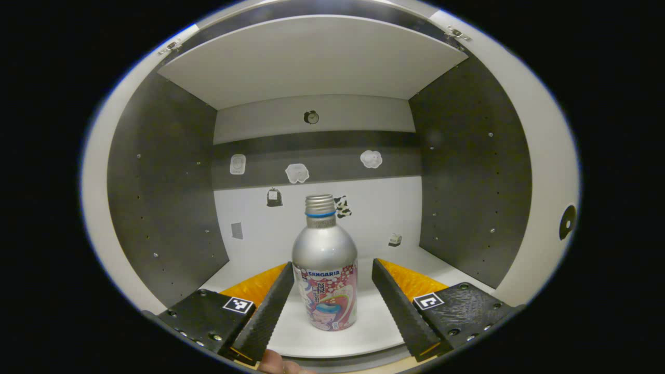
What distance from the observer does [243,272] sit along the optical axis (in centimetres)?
28.1

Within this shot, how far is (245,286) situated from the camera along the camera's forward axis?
9.7 cm

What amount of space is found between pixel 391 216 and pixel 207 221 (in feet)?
1.302

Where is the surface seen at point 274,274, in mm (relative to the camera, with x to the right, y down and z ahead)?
(-52, 88, 127)

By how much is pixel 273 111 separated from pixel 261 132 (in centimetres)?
5.9

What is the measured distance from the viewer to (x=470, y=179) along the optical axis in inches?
7.71

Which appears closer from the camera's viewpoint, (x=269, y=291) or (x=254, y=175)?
(x=269, y=291)

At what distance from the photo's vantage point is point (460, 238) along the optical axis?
0.712ft

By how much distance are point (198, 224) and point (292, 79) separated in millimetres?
361

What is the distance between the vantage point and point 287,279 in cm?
12.7

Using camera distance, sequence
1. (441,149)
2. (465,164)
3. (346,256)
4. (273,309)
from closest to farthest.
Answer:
(273,309) → (346,256) → (465,164) → (441,149)

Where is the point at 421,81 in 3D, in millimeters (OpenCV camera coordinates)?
(187, -256, 236)

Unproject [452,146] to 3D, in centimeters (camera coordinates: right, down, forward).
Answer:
(21.5, -8.9, 23.0)

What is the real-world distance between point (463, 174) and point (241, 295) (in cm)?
33.4

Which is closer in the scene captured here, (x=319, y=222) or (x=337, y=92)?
(x=319, y=222)

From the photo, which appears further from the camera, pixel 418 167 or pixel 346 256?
pixel 418 167

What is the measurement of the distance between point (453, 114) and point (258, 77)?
355 mm

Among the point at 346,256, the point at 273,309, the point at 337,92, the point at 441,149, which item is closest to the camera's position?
the point at 273,309

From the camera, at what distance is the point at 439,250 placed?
0.898 ft

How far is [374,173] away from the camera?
0.332 metres

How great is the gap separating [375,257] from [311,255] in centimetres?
27.6

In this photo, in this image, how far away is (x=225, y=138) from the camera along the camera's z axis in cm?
29.5

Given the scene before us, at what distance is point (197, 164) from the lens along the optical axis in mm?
244
